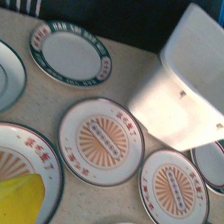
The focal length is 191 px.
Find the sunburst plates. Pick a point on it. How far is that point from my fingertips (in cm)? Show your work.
Where the fingertips would meet: pixel (135, 185), depth ≈ 9.3 cm
Sunburst plates: pixel (101, 140), depth ≈ 36.8 cm
Forward = object depth − fingertip depth = 36.8 − 9.3 = 27.5 cm
Right of the fingertips ≈ -6.2 cm
Down from the fingertips ≈ 1.4 cm
Total distance = √(forward² + right² + down²) = √(27.5² + (-6.2)² + 1.4²) = 28.2 cm
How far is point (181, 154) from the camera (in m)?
0.46
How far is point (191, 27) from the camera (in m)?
0.51
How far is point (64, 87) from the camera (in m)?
0.38
